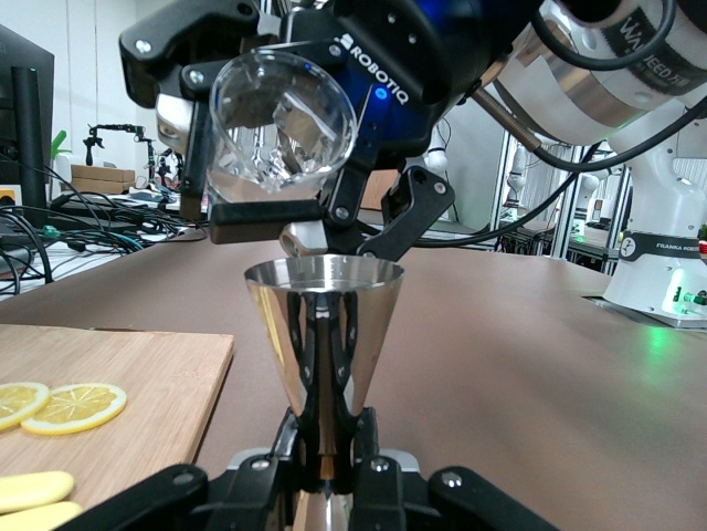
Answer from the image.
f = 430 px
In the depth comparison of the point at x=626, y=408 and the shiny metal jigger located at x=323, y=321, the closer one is the shiny metal jigger located at x=323, y=321.
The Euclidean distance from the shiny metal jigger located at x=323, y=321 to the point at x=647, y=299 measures 33 inches.
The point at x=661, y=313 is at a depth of 29 inches.
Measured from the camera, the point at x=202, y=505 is 4 inches away.
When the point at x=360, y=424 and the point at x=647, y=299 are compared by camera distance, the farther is the point at x=647, y=299.
